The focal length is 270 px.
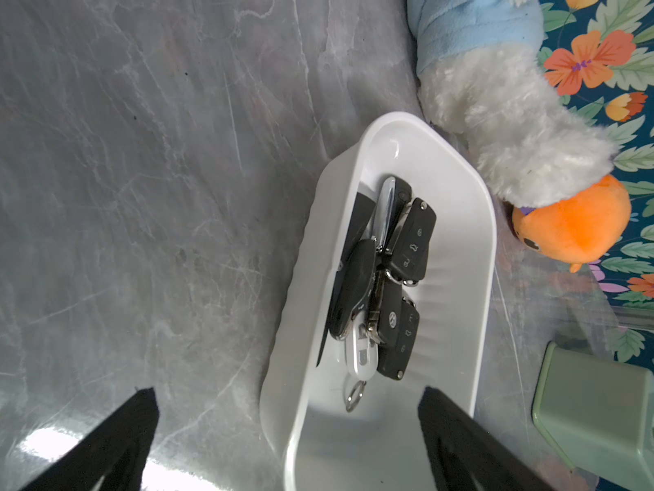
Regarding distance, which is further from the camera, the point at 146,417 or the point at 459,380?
the point at 459,380

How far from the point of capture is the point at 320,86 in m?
0.234

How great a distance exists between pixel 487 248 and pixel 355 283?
12.5 cm

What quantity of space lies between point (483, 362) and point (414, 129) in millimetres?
300

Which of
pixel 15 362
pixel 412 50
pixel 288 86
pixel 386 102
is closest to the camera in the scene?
pixel 15 362

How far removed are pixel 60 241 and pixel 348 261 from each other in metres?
0.185

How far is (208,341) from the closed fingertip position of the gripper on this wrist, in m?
0.102

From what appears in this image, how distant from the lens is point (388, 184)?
25.2 centimetres

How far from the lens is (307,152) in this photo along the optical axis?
223 mm

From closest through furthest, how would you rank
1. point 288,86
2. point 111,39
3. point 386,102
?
point 111,39 → point 288,86 → point 386,102

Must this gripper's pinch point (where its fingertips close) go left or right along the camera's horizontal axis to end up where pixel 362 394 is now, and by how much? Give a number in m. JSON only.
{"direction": "right", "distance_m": 0.041}

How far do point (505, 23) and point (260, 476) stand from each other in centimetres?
36.4

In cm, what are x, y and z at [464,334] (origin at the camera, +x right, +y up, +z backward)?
(11.3, -7.0, -24.4)

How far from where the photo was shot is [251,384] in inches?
7.39

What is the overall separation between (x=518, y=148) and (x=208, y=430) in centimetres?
28.2

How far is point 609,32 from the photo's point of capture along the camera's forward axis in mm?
363

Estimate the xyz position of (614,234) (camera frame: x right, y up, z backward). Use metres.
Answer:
(0.321, 0.012, -0.352)

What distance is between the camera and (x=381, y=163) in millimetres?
242

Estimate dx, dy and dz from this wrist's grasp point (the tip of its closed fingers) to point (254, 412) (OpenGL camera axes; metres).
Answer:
(-0.040, -0.059, -0.094)

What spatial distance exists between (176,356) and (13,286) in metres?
0.087

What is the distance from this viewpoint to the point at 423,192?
275mm

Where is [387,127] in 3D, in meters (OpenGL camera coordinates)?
(0.039, 0.074, -0.191)

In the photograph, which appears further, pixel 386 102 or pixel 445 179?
pixel 386 102

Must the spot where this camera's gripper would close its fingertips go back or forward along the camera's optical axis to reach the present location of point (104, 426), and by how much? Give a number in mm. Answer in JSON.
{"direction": "back", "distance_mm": 25}

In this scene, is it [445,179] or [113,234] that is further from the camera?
[445,179]

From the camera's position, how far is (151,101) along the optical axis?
15.6cm

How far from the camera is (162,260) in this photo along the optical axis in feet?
0.515
